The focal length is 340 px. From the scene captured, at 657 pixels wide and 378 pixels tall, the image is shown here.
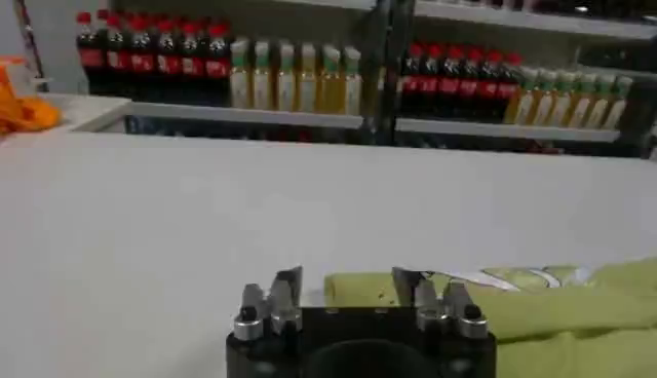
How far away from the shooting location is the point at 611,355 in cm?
24.1

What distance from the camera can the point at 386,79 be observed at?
0.996 metres

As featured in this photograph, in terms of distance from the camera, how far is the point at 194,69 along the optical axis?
101.7 centimetres

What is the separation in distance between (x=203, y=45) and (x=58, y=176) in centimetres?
72.0

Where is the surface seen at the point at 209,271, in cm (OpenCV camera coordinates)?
(-10.4, 6.8, 29.4)

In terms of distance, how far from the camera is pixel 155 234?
0.333m

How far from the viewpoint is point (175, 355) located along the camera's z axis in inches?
8.63

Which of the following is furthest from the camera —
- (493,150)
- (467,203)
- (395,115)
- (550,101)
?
(493,150)

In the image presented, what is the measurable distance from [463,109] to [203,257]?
3.648ft

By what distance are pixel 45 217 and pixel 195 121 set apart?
97.1 centimetres

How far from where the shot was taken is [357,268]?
319 millimetres

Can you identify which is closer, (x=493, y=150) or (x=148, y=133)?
(x=148, y=133)

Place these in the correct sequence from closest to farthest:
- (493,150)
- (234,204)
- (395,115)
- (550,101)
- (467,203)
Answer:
(234,204), (467,203), (395,115), (550,101), (493,150)

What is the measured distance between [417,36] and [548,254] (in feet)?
3.817

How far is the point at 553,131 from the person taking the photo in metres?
1.235

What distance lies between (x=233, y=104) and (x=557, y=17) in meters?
1.076

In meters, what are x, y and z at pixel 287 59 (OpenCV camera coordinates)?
(-0.129, -0.418, 1.053)

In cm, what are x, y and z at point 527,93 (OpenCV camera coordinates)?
(68.8, -34.6, 117.1)

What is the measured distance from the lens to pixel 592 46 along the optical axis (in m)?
1.436

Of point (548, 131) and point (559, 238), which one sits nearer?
point (559, 238)

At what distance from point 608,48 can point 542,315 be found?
162.2 centimetres

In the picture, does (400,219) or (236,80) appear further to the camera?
(236,80)

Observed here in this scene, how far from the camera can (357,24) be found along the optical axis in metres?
1.293
